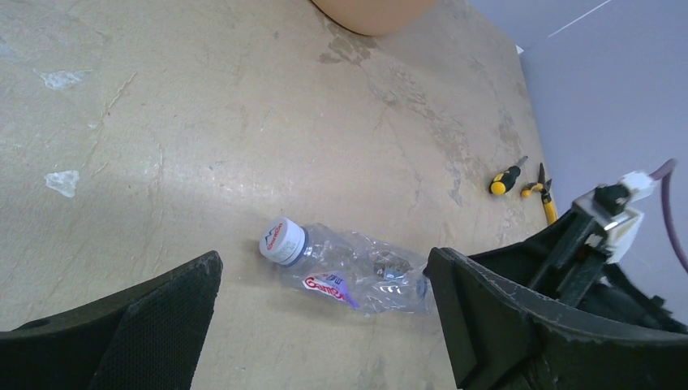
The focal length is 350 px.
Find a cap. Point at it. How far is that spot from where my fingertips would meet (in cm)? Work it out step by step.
Where the fingertips would meet: pixel (330, 255), depth: about 14.8 cm
Cap: pixel (282, 240), depth: about 24.2 cm
Forward = object depth - fingertip depth = 24.2 - 14.8 = 9.4 cm
Right of the fingertips: about -3.8 cm
Down from the fingertips: about 0.5 cm
Distance = sqrt(forward^2 + right^2 + down^2) = sqrt(9.4^2 + (-3.8)^2 + 0.5^2) = 10.2 cm
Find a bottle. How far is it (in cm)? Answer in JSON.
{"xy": [345, 266], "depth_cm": 29.4}
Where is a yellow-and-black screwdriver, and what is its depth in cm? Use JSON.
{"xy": [505, 179], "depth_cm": 53.2}
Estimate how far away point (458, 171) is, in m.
0.50
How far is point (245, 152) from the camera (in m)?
0.29
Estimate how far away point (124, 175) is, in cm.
23.0
